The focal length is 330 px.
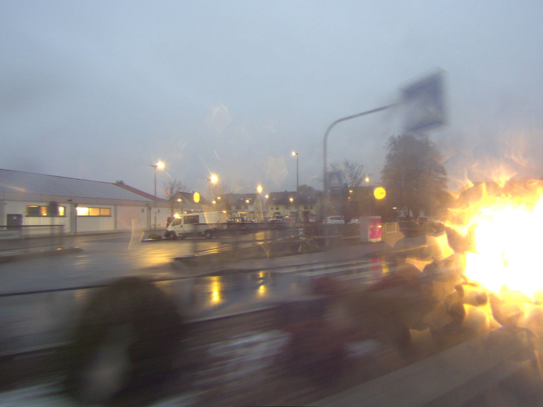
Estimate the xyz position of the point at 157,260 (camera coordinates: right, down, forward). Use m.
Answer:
(-3.71, 1.79, 11.09)

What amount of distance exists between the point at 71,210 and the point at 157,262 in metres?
30.5

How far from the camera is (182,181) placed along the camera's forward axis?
31.8 m

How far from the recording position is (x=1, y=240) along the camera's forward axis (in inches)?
497

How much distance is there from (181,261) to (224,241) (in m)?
2.03

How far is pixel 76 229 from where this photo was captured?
36.0 meters

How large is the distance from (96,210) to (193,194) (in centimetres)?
2295

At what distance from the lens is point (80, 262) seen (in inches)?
426

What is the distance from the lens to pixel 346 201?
105 feet

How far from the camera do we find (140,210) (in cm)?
4566

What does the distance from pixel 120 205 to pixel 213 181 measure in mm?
12050

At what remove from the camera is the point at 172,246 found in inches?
670

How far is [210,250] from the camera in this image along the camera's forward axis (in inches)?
449

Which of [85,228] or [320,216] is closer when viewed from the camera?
[320,216]

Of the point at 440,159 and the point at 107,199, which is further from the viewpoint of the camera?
the point at 107,199

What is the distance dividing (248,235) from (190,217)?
1492 centimetres

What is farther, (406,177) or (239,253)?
(239,253)

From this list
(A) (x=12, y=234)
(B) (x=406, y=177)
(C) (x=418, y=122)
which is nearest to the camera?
(C) (x=418, y=122)

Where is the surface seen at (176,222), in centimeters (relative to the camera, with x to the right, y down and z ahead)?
(-816, 156, 2906)

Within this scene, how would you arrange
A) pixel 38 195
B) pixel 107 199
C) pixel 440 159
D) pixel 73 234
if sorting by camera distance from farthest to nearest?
pixel 107 199
pixel 73 234
pixel 38 195
pixel 440 159

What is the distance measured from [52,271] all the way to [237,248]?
20.3ft

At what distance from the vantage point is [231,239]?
39.8 feet

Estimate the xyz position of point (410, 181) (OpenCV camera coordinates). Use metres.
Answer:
(2.25, -0.34, 5.30)
